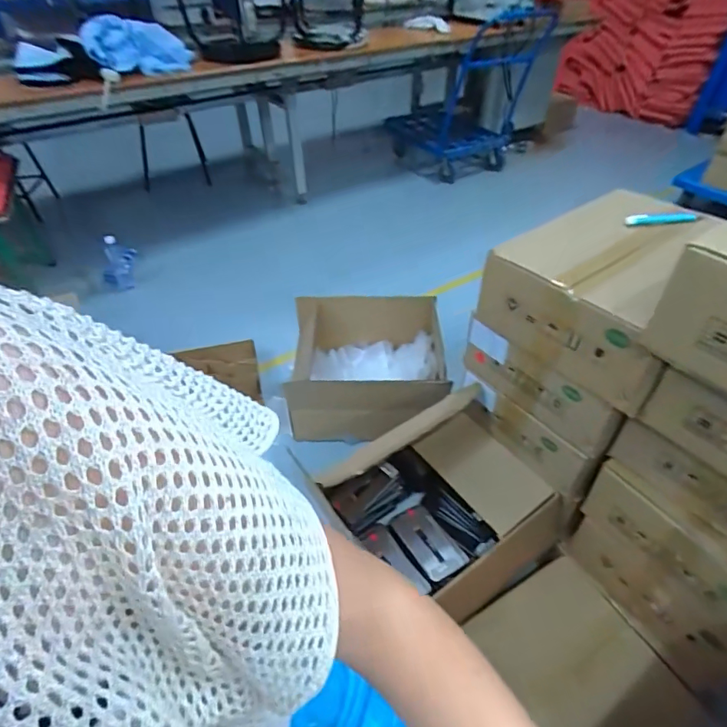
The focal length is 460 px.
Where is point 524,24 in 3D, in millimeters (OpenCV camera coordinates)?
(779, -1637, 2229)

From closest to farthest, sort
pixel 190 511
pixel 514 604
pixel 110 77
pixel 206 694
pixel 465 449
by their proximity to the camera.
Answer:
pixel 190 511
pixel 206 694
pixel 514 604
pixel 465 449
pixel 110 77

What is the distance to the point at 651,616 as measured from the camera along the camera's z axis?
821 millimetres

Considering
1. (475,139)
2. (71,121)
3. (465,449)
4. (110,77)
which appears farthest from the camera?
(475,139)

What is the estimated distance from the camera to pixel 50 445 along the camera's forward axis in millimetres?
125

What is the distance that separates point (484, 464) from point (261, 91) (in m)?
1.768

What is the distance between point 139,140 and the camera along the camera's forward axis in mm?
1896

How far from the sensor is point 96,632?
0.149 m

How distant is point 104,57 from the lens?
1377 millimetres

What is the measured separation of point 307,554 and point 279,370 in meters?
1.254

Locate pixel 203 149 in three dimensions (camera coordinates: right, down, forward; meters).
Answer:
(-0.843, -1.130, 2.437)

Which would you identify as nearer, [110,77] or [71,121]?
[110,77]

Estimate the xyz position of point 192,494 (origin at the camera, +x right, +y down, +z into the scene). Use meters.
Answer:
(-0.058, 0.044, 0.156)

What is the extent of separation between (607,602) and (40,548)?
1.019 metres

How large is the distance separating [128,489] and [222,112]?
7.435 feet

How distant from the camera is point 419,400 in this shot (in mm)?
1173

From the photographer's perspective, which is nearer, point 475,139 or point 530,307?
point 530,307

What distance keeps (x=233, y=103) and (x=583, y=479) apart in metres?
1.937

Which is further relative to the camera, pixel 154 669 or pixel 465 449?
pixel 465 449

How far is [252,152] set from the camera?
2.522 metres

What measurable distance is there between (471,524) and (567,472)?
22.0 cm

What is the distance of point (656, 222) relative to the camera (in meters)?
0.810

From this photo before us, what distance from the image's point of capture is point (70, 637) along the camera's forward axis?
0.460 ft
